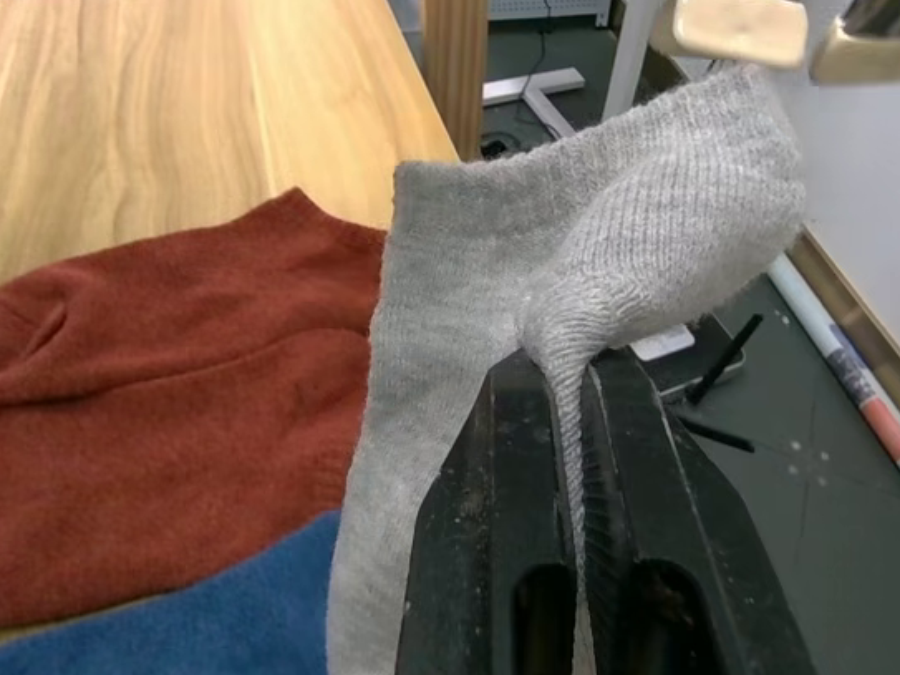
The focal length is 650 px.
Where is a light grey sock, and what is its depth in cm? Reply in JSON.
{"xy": [597, 239], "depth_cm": 9.7}
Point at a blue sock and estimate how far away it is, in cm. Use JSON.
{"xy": [241, 634], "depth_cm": 19.5}
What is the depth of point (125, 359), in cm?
25.0
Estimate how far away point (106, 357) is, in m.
0.25
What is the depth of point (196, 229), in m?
0.30
